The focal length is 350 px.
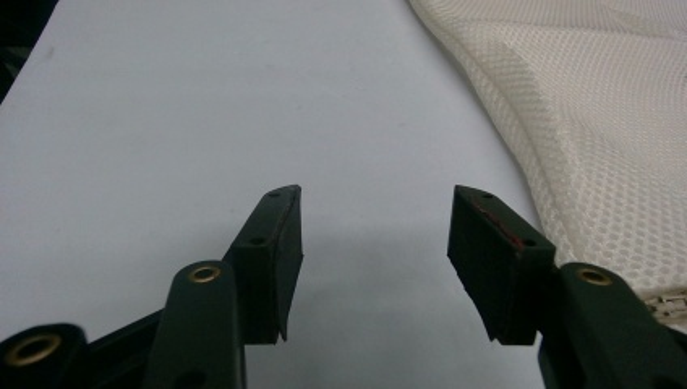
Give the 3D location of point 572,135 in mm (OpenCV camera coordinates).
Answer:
(110, -29, 167)

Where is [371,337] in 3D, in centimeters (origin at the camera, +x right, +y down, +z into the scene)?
(0.9, 4.6, 11.3)

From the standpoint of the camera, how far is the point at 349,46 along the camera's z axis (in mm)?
219

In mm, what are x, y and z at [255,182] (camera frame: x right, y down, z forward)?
(-37, -5, 145)

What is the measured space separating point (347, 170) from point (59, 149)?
0.120 meters

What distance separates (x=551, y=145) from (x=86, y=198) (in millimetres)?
193

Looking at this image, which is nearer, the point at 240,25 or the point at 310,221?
the point at 310,221

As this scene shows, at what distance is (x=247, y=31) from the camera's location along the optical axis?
0.217m

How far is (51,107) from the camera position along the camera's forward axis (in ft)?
0.519

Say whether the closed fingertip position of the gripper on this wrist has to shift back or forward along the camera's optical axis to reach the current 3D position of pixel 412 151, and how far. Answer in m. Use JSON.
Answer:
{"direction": "forward", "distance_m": 0.054}

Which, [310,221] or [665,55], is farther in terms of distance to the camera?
[665,55]

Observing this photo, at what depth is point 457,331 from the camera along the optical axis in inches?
4.62

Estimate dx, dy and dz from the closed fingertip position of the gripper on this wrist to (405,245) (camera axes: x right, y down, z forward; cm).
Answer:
(1.4, 1.2, 2.2)

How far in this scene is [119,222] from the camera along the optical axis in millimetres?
127

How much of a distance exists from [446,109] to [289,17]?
0.408 ft

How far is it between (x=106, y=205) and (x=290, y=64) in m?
0.120

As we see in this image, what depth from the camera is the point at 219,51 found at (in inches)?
7.90

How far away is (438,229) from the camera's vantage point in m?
0.142

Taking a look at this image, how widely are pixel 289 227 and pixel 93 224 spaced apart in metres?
0.087

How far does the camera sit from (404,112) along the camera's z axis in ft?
0.607

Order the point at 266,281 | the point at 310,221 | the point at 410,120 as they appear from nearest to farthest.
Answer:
the point at 266,281 → the point at 310,221 → the point at 410,120

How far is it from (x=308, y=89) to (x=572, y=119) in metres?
0.136

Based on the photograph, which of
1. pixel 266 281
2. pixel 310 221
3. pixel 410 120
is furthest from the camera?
pixel 410 120

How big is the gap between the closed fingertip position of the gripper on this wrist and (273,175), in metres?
0.055

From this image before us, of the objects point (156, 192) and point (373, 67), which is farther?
point (373, 67)

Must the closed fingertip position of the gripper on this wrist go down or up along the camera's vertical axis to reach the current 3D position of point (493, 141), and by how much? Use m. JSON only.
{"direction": "up", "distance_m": 0.035}

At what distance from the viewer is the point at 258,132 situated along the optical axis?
6.43 inches
